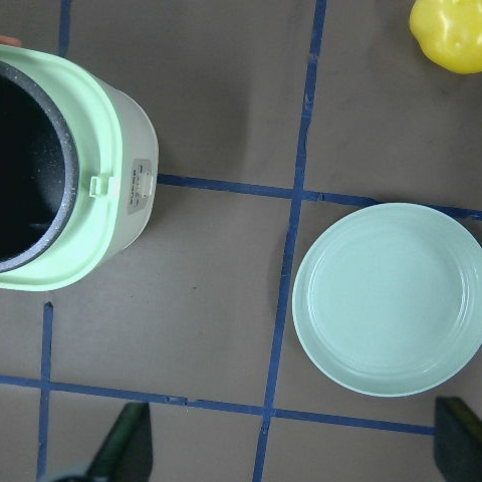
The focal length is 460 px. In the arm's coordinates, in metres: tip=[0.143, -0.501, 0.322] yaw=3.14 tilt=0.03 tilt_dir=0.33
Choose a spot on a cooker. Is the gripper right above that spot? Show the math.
Cooker: at (2, 166)
Where the gripper would land: (277, 264)
Error right in the image ≈ -0.238 m
Error up in the image ≈ 0.103 m
Image right, in the arm's axes = (cos(yaw), sin(yaw)) = (cos(3.14), sin(3.14)) = (-1.000, 0.002)
Image up, in the arm's axes = (-sin(yaw), cos(yaw)) = (-0.002, -1.000)
Move = error right · image right + error up · image up = -0.238 · (-1.000, 0.002) + 0.103 · (-0.002, -1.000) = (0.238, -0.103) m
New position = tip + move = (0.143, -0.501) + (0.238, -0.103) = (0.381, -0.604) m
Length of the move = √(0.238² + (-0.103)²) = 0.259 m
Lined up (within 0.02 m)? 0.259 ≥ 0.02, so no
